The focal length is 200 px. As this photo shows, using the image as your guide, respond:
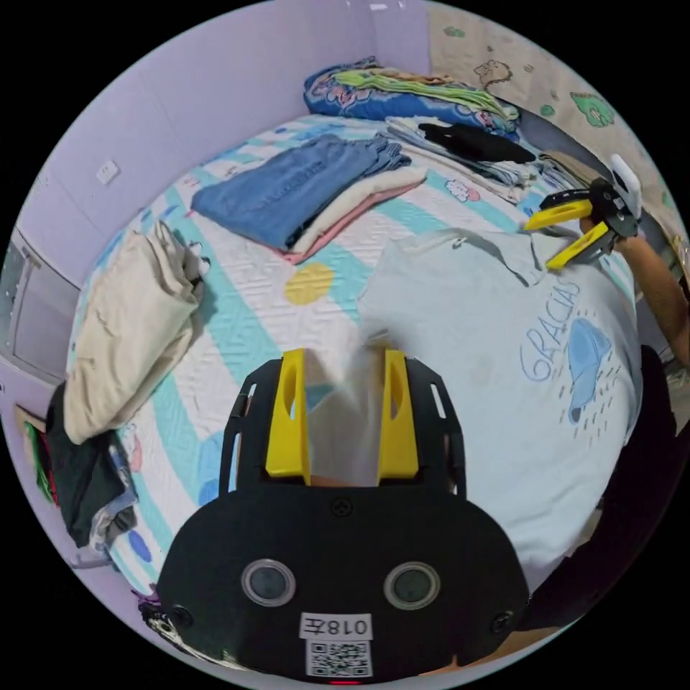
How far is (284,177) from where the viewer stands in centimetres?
24.8

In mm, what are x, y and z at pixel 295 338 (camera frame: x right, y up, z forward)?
(-59, 14, 225)

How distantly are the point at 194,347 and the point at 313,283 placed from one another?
188 mm

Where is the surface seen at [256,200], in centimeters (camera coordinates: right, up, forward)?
(-14.0, 23.0, 24.0)

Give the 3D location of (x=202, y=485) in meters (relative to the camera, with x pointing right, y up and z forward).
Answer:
(-0.174, -0.162, 0.171)

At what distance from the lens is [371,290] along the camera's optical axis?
0.232m

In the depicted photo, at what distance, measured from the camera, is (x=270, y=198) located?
237mm

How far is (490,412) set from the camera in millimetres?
174

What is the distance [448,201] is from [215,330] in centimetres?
45.0

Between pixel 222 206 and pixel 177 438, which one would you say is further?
pixel 222 206

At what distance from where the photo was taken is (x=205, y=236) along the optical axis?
30.6 centimetres

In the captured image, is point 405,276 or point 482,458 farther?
point 405,276

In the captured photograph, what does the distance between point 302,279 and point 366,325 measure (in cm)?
10.5

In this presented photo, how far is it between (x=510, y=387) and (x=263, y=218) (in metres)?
0.373

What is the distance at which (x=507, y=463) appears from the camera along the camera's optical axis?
0.153m

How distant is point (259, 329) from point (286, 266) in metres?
0.099

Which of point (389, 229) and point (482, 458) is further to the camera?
point (389, 229)

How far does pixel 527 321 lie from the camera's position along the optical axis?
0.196 meters

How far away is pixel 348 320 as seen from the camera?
0.737 feet

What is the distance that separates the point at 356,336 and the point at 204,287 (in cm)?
25.4

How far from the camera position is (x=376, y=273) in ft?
0.787
